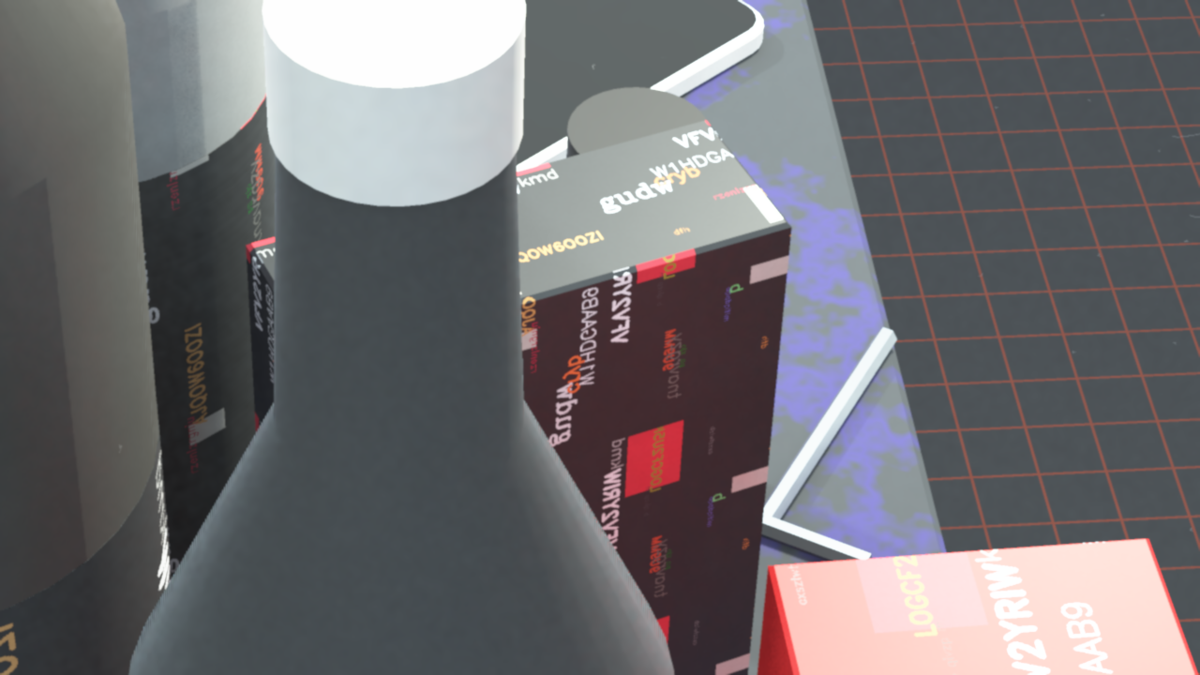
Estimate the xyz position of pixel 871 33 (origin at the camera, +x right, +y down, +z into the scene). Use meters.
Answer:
(0.186, -0.208, 2.140)

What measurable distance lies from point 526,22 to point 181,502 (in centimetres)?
26.1

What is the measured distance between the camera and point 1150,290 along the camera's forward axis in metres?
1.949

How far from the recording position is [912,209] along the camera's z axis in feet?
6.561

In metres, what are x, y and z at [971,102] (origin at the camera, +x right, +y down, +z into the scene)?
(0.248, -0.157, 2.086)

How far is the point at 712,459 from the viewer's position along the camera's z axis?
23.07 inches

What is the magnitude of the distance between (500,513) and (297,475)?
0.026 metres

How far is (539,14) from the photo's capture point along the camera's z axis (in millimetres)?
853

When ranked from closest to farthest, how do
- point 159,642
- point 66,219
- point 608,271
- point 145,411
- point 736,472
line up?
point 159,642 < point 66,219 < point 145,411 < point 608,271 < point 736,472

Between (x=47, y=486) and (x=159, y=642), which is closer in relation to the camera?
(x=159, y=642)

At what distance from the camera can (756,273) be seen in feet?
1.833

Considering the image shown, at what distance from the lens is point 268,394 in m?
0.560

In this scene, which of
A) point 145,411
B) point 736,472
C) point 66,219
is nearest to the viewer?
point 66,219

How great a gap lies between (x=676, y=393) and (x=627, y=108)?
0.110 m

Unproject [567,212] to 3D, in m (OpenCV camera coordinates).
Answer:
(-0.006, -0.022, 0.555)

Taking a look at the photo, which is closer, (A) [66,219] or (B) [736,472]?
(A) [66,219]

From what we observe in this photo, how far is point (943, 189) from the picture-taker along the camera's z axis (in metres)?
2.016

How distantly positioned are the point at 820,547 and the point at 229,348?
165 millimetres

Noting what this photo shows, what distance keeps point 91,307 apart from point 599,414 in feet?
0.414

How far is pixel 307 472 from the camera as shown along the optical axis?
390mm

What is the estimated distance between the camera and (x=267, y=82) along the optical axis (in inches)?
14.14

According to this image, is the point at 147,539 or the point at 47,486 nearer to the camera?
the point at 47,486

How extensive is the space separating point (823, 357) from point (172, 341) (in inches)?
8.48
